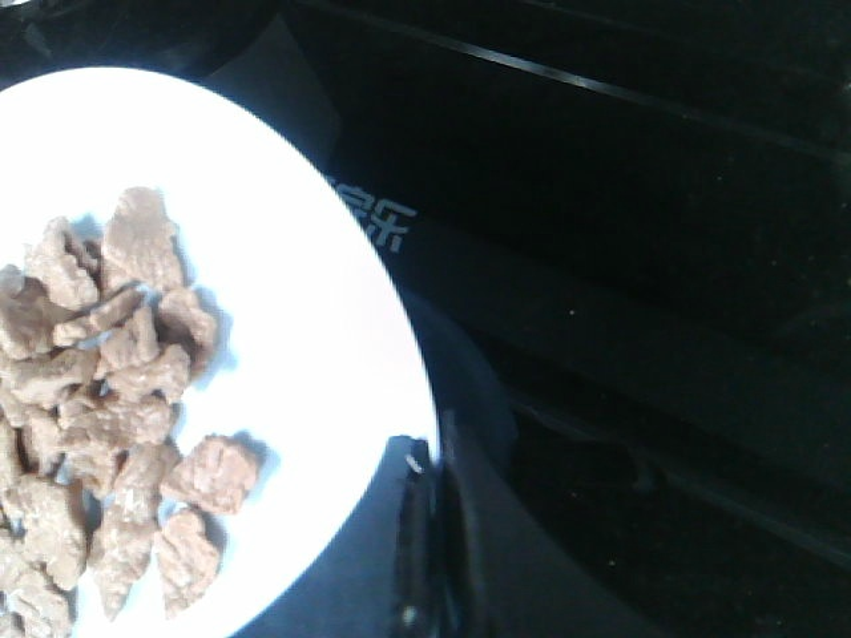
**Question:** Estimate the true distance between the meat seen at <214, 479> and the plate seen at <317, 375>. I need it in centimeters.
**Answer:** 3.2 centimetres.

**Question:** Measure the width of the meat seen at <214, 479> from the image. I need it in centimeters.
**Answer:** 1.5 centimetres.

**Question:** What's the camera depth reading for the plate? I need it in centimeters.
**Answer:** 13.2 centimetres.

